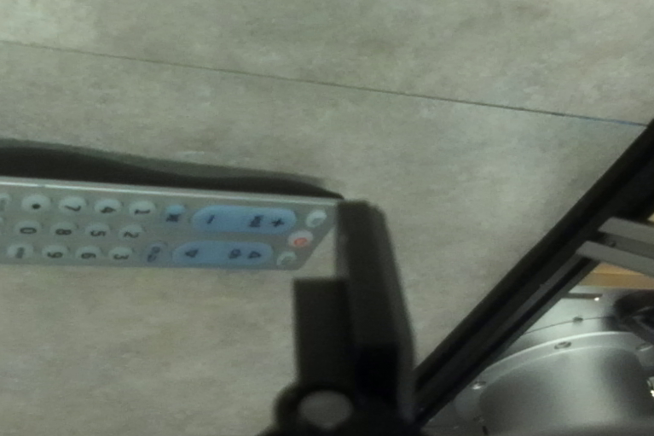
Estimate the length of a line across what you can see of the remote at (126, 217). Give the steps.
Actual size ≈ 4.0 cm
Opposite edges: (125, 267), (129, 161)
Size in the image = sqrt((129 - 125)^2 + (267 - 161)^2) = 106 px
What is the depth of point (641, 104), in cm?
35.7
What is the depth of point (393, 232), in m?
0.41
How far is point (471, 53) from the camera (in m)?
0.32
